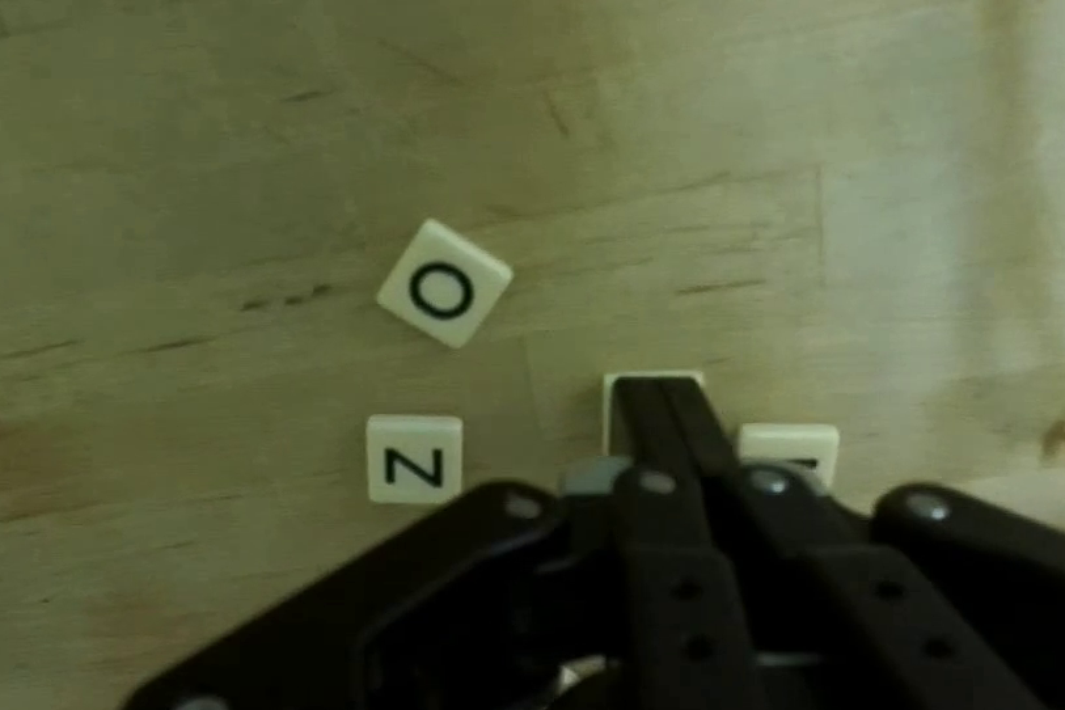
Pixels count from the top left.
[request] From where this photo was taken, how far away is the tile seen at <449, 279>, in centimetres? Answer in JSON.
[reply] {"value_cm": 17.3}
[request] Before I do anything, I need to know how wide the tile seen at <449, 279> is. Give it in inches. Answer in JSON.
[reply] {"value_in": 0.7}
